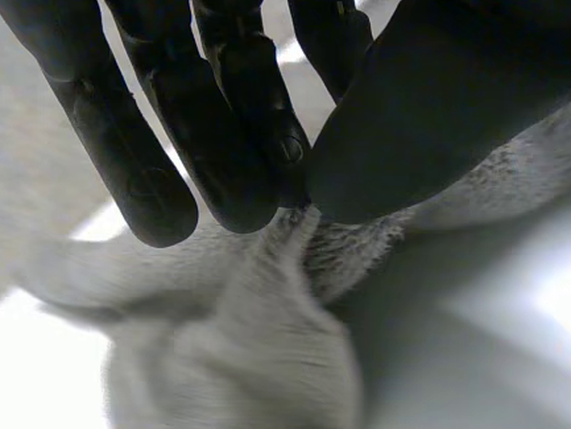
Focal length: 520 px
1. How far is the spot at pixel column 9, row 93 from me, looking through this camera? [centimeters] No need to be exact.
60
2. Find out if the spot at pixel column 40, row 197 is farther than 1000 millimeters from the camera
no
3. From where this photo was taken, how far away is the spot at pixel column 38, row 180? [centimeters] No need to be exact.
63
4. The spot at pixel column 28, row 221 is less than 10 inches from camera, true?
no
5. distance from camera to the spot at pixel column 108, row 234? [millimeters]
594
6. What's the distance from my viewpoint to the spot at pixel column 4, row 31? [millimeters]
588
